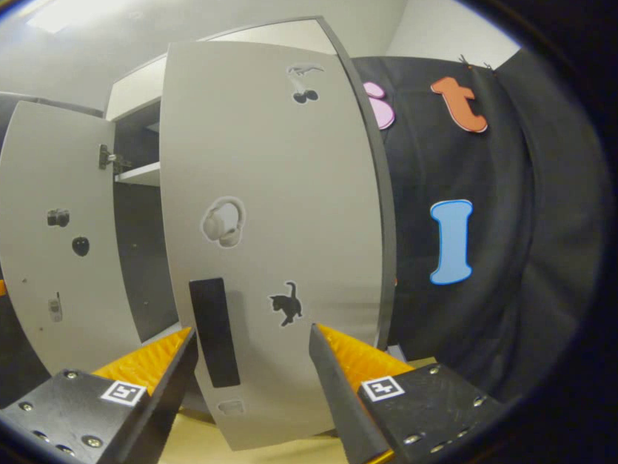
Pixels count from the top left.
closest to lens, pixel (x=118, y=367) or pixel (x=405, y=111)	Pixel (x=118, y=367).
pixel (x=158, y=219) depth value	51.6cm.
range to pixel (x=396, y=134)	66.5cm.
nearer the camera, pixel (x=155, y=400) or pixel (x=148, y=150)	Pixel (x=155, y=400).
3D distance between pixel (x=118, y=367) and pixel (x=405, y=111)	89.1cm.
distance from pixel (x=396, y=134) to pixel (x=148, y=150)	72.4cm.
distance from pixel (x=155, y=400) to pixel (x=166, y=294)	57.2cm.
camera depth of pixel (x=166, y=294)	52.3cm.
